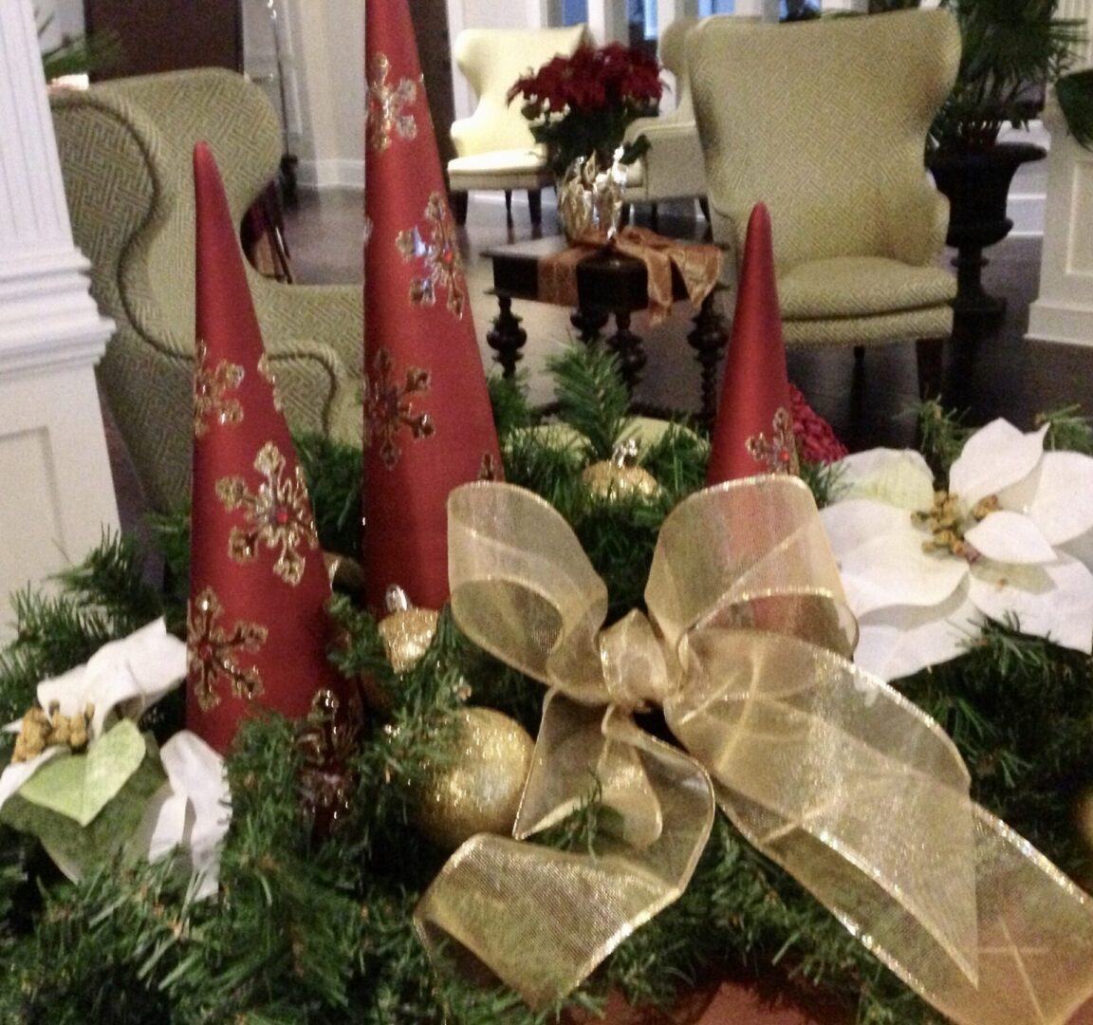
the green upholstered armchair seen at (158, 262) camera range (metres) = 3.89
